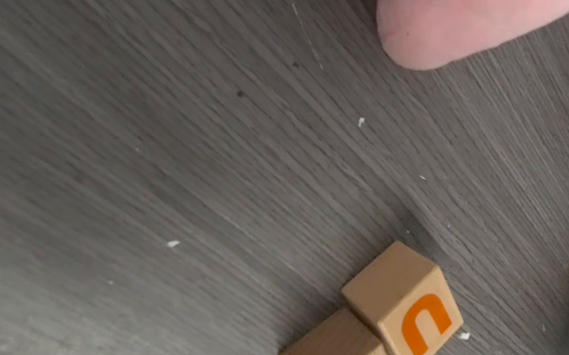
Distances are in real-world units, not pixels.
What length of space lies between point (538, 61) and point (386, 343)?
0.454ft

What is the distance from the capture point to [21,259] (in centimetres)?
13.9

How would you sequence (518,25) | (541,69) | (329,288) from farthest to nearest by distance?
(541,69), (329,288), (518,25)

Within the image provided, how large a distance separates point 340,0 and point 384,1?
0.065 feet

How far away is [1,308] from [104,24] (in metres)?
0.07

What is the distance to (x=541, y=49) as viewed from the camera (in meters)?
0.19

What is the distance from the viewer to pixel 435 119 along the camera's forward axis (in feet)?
0.58

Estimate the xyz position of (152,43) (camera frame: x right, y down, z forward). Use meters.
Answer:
(-0.034, -0.035, 0.140)

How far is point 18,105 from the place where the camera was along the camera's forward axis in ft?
0.44

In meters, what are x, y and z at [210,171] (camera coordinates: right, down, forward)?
(-0.020, -0.002, 0.151)

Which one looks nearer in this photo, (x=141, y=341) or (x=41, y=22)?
(x=41, y=22)

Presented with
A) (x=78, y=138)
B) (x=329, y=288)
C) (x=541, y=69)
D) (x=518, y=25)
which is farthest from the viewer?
(x=541, y=69)

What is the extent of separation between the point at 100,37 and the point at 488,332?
7.79 inches

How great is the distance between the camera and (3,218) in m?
0.14

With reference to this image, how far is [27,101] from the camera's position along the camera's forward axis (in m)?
0.13

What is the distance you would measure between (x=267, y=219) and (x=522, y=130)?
0.13m

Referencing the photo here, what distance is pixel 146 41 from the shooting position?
13.9 centimetres

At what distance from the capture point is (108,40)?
0.14 m

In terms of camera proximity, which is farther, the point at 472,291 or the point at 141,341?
the point at 472,291

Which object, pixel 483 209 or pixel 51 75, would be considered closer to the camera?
pixel 51 75

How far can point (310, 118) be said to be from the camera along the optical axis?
159 millimetres

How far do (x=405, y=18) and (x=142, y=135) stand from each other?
82 millimetres

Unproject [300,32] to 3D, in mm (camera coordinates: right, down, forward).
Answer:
(7, -44, 153)
